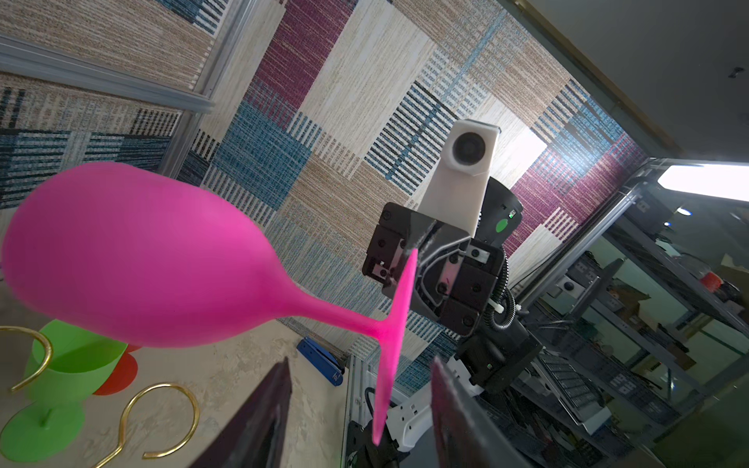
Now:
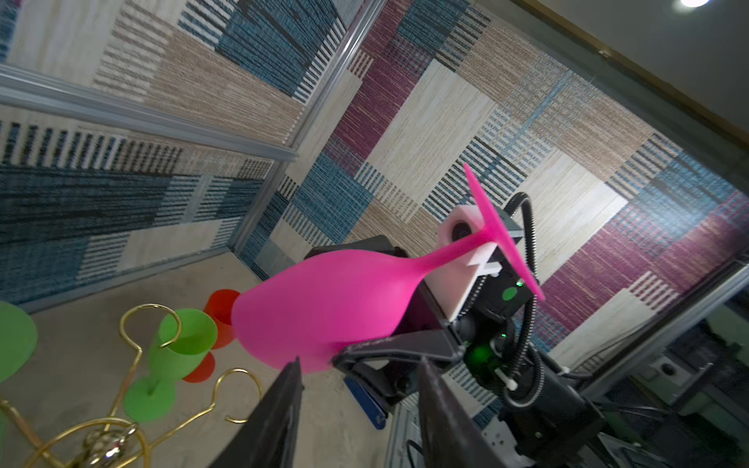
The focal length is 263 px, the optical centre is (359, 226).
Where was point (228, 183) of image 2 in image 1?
[118, 142]
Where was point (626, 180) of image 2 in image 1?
[547, 125]
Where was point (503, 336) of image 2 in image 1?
moved
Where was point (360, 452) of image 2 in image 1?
[321, 412]
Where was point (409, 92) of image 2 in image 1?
[342, 25]
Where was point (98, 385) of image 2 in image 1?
out of view
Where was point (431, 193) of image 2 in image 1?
[373, 145]
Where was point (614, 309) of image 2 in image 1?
[532, 243]
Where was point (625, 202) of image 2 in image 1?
[545, 147]
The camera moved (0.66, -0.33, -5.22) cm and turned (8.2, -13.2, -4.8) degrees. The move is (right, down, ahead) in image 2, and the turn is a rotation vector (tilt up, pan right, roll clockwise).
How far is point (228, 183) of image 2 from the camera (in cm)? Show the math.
Same point in image 1: (118, 142)
Lens distortion: small
Without the rotation = (118, 142) rotated by (-8.2, 13.2, 4.8) degrees = (222, 177)
Shift in x = 222 - 228 = -6 px, too small to triangulate
Depth ~ 73.1 cm
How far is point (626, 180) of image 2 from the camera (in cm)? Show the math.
Same point in image 1: (547, 125)
Lens distortion: small
Without the rotation = (547, 125) rotated by (-8.2, 13.2, 4.8) degrees = (655, 170)
Shift in x = 655 - 626 = 29 px
Pixels from centre = 655 - 359 = 296 px
Depth = (focal length * move right - pixels from centre * move ahead) / shift = (263 * 0.66 - 296 * (-5.22)) / 29 = (173.58 - (-1545.12)) / 29 = 1718.7 / 29 = 59.3 cm
